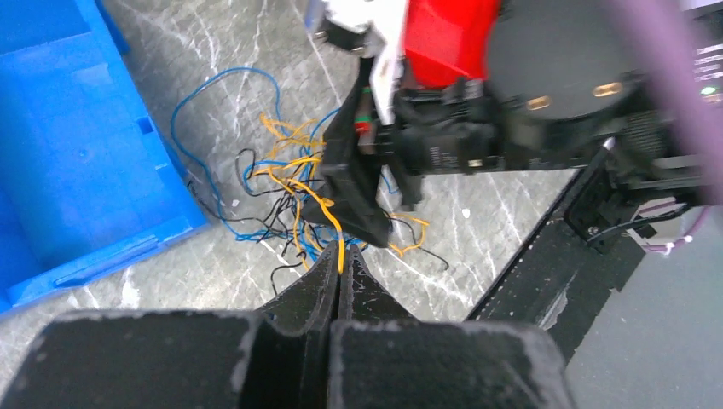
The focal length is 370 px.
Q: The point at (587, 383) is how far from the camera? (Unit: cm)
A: 40.6 cm
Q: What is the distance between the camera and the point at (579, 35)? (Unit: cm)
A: 12.8 cm
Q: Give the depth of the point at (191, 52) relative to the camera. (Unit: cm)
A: 36.9 cm
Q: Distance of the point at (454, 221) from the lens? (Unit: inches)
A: 15.9 in
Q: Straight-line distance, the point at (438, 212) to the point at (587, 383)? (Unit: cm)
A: 25.5 cm
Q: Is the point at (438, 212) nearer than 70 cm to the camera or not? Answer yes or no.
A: yes
